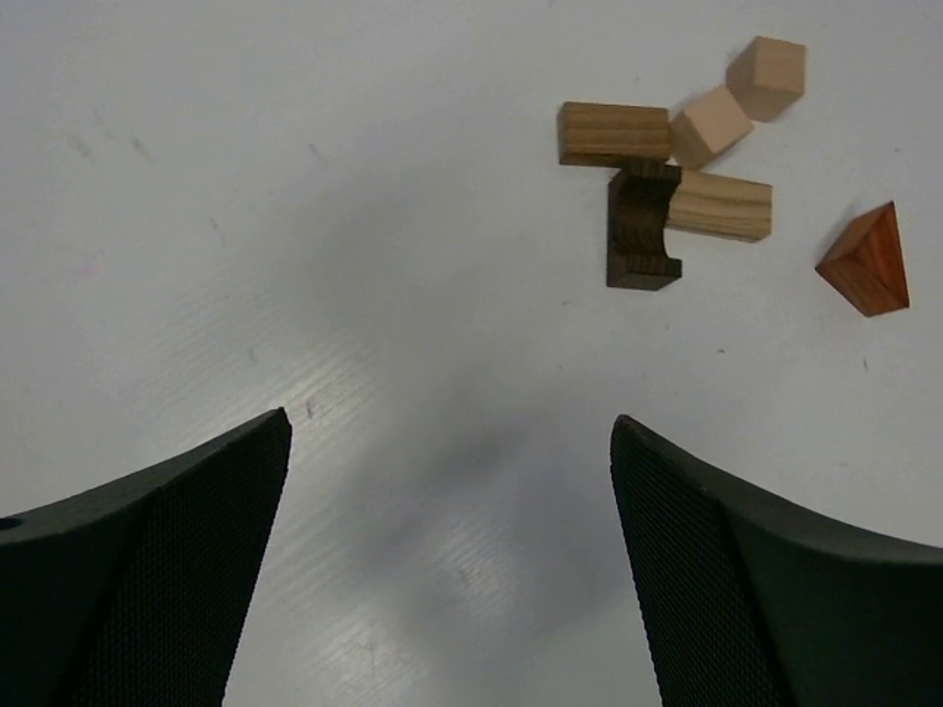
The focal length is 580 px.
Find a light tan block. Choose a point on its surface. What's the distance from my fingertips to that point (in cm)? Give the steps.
Where the fingertips would meet: at (446, 425), depth ≈ 14.9 cm
Light tan block: at (712, 205), depth ≈ 30.9 cm
Ahead = object depth − fingertip depth = 30.9 − 14.9 = 16.0 cm
Right of the fingertips ≈ 13.7 cm
Down from the fingertips ≈ -10.0 cm
Straight-line distance = √(ahead² + right² + down²) = √(16.0² + 13.7² + (-10.0)²) = 23.3 cm
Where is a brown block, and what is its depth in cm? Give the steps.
Location: (600, 136)
Edge pixels: (559, 133), (670, 138)
Span in pixels = √((670 − 559)² + (138 − 133)²) = 111 px
Actual span ≈ 6.1 cm
Distance from the camera = focal length × actual span ÷ span in pixels = 580 × 6.1 ÷ 111 = 31.9 cm
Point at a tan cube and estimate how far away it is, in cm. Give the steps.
Location: (768, 74)
Edge pixels: (745, 50), (794, 99)
Span in pixels = √((794 − 745)² + (99 − 50)²) = 69 px
Actual span ≈ 3.8 cm
Distance from the camera = focal length × actual span ÷ span in pixels = 580 × 3.8 ÷ 69 = 31.9 cm
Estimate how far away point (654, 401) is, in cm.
30.6
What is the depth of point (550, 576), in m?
0.29
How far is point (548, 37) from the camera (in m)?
0.33
